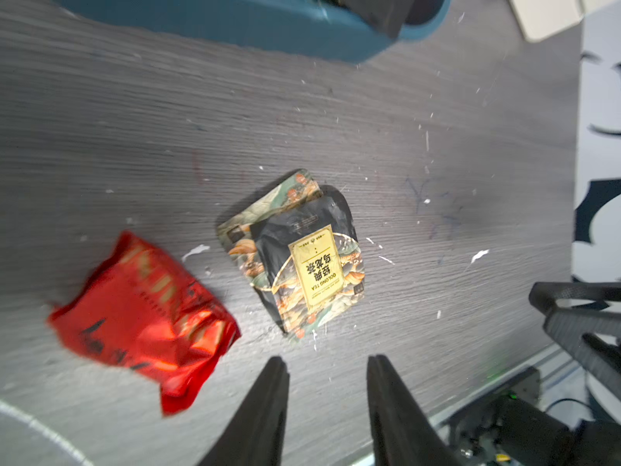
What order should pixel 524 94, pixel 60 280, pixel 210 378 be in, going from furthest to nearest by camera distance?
1. pixel 524 94
2. pixel 210 378
3. pixel 60 280

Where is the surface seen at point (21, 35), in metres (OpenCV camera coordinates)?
(-0.134, -0.086, 0.125)

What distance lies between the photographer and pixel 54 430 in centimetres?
14.1

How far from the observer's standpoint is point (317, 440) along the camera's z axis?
215 mm

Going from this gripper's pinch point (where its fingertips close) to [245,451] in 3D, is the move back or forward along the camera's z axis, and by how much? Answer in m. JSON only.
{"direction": "back", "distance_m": 0.038}

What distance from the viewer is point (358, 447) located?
0.775ft

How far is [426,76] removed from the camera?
0.248m

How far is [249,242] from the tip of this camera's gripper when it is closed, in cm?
9.8

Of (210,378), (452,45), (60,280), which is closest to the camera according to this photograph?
(60,280)

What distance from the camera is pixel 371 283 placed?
0.760 ft

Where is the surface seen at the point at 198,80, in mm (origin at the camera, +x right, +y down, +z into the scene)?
(-68, -87, 159)

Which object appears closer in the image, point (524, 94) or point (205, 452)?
point (205, 452)

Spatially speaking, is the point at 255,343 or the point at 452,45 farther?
the point at 452,45

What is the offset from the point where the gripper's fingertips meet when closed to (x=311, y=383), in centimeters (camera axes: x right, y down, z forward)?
(-0.2, 6.3, 11.3)

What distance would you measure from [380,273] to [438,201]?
0.331 ft

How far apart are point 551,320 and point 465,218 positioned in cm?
17.0

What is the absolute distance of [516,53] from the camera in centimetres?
32.0

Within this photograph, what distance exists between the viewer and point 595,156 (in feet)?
1.476

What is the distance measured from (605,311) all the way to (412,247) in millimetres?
137

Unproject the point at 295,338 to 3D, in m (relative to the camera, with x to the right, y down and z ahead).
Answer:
(-0.011, 0.074, 0.197)

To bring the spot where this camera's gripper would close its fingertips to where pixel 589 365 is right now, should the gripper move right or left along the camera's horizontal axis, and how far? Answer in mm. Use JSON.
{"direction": "right", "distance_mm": 137}

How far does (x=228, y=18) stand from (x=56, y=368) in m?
0.188

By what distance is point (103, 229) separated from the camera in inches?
5.67

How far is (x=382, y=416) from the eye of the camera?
0.245 ft

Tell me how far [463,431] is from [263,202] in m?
0.331

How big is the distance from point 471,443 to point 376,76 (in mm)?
389

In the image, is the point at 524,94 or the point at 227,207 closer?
the point at 227,207
